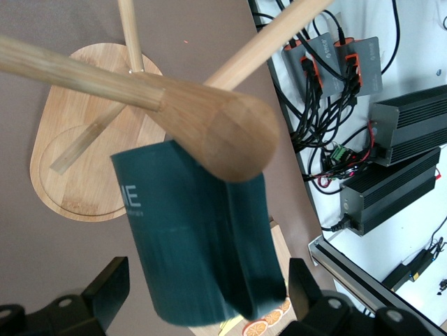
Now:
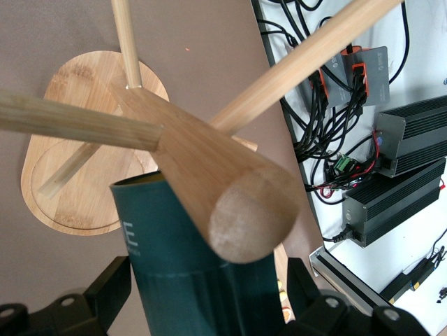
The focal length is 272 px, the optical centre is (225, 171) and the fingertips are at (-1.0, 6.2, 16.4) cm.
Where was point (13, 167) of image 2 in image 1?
[22, 155]
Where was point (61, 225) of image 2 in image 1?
[68, 211]
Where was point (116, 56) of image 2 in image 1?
[118, 48]
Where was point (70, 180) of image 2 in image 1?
[77, 164]
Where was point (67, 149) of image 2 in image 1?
[73, 136]
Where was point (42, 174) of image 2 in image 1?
[49, 161]
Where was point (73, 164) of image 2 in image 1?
[82, 142]
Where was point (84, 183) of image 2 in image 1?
[90, 171]
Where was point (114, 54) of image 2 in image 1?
[117, 46]
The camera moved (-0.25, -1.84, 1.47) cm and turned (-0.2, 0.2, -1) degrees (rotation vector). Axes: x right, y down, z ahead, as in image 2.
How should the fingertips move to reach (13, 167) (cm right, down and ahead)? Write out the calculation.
Same point in image 1: (22, 155)
Lens distortion: small
Corrected for the turn = (22, 155) rotated by (0.2, -0.2, 1) degrees = (21, 150)
Shift in y = 150 - 167 = -17 px
Pixels from centre = 150 - 171 = -21 px
Depth = (focal length * move down - pixels from centre * move ahead) / shift = (272 * (-1.84) - (-21) * 1.47) / (-17) = (-500.48 - (-30.87)) / (-17) = -469.61 / (-17) = 27.6 cm
Right of the camera: about -21.8 cm
Down from the camera: about -0.4 cm
From the fingertips = (right, down, depth) - fingertips = (-21.8, -0.4, 27.6) - (-1.0, 6.2, 16.4) = (-20.8, -6.6, 11.2) cm
Would the fingertips close on that exact spot? no
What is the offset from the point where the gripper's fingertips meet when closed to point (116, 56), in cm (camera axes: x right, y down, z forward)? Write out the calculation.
Same point in image 1: (118, 48)
Lens distortion: small
Corrected for the turn = (118, 48) rotated by (0.2, -0.2, 1) degrees = (119, 45)
Shift in y = 45 - 56 = -11 px
Pixels from centre = 45 - 171 = -126 px
Depth = (focal length * move down - pixels from centre * move ahead) / shift = (272 * (-1.84) - (-126) * 1.47) / (-11) = (-500.48 - (-185.22)) / (-11) = -315.26 / (-11) = 28.7 cm
Right of the camera: about -11.6 cm
Down from the camera: about -12.2 cm
From the fingertips = (right, down, depth) - fingertips = (-11.6, -12.2, 28.7) - (-1.0, 6.2, 16.4) = (-10.6, -18.4, 12.3) cm
Would the fingertips close on that exact spot? no
